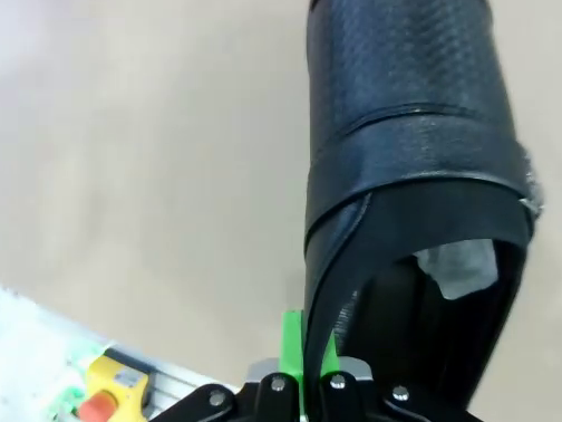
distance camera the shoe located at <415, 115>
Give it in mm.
101 mm

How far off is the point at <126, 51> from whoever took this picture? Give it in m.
0.273 m

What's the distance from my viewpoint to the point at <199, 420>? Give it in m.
0.088 m

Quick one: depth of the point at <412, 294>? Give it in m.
0.163 m

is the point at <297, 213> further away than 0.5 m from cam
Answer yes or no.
no

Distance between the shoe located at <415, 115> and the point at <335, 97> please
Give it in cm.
2.7 cm

